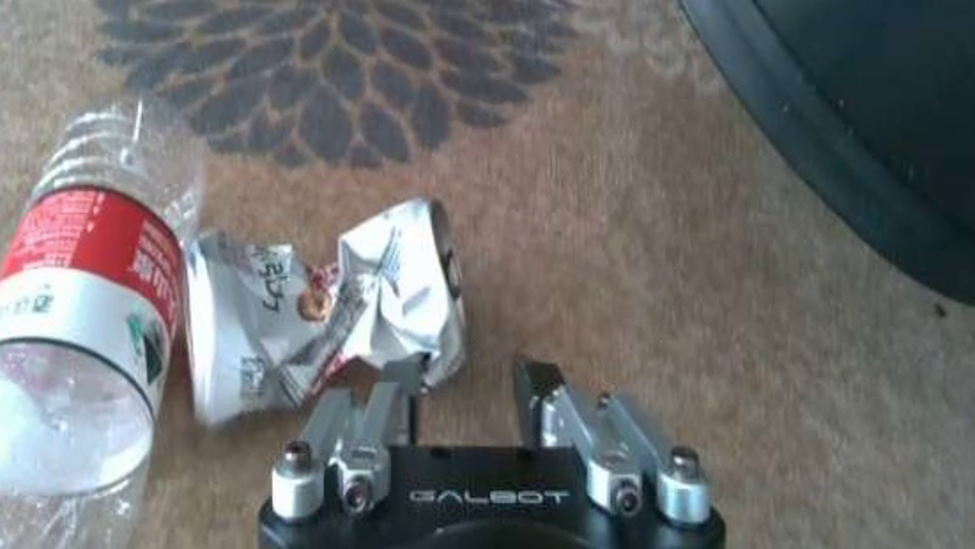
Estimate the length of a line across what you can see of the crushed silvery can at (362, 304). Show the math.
Actual span: about 10.2 cm
Edge pixels: (188, 332), (459, 289)
Span in the image = sqrt((459 - 188)^2 + (332 - 289)^2) = 274 px
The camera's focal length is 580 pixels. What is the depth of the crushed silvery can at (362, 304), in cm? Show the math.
Distance from the camera = focal length * actual span / span in the image = 580 * 10.2 / 274 = 21.6 cm
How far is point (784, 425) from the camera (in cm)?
24.5
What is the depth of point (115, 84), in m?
0.37
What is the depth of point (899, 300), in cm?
29.4
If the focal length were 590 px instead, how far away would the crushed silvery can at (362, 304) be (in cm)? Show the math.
Distance from the camera = focal length * actual span / span in the image = 590 * 10.2 / 274 = 22.0 cm
